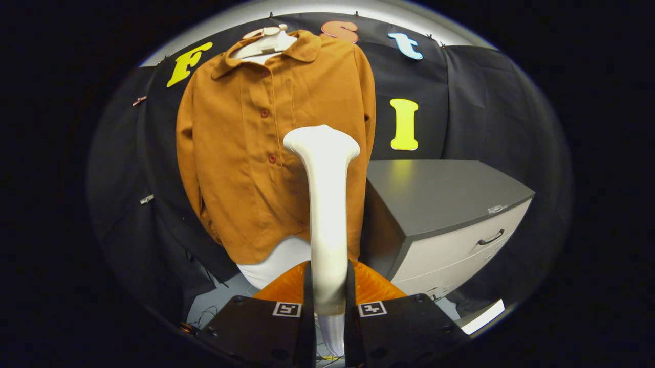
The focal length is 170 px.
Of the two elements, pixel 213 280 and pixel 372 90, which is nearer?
pixel 372 90

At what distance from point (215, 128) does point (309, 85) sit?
7.80 inches

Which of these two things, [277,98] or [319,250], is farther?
[277,98]

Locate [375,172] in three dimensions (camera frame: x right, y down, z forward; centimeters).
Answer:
(10.4, -5.0, 38.4)

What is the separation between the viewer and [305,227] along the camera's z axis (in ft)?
1.148

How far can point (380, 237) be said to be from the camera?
0.271 meters

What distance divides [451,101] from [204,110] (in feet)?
3.944

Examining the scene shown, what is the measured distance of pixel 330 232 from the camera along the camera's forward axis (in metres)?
0.121

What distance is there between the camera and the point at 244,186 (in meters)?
0.300

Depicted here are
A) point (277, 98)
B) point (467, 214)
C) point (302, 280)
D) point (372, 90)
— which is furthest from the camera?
point (372, 90)

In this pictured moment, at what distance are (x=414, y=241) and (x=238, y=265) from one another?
1.551 feet

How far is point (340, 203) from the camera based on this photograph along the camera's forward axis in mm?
130

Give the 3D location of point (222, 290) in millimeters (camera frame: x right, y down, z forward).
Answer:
(-986, 1037, 996)

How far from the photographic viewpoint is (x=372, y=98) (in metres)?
0.272

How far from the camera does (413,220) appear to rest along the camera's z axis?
8.12 inches

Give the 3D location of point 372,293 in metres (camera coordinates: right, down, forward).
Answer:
(0.025, 0.072, 0.083)

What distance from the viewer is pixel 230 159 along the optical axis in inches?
10.73

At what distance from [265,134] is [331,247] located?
0.245 m

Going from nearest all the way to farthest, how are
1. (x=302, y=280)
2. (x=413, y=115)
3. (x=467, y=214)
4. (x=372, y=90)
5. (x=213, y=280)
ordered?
(x=302, y=280)
(x=467, y=214)
(x=372, y=90)
(x=413, y=115)
(x=213, y=280)

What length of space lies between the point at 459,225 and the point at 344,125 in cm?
26.3

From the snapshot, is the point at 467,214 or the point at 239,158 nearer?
the point at 467,214

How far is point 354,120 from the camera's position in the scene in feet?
0.894

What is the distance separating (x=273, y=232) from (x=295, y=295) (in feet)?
0.964
